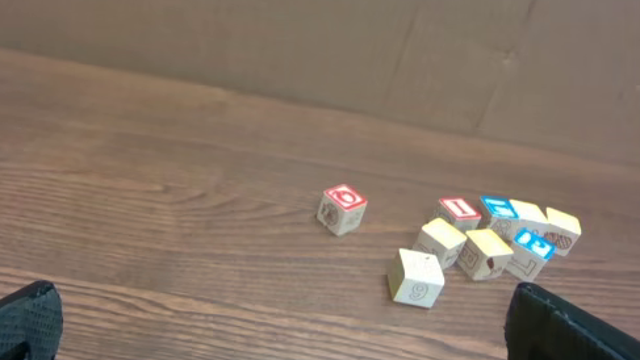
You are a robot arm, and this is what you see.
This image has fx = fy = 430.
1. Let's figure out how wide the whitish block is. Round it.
The width of the whitish block is 4 cm.
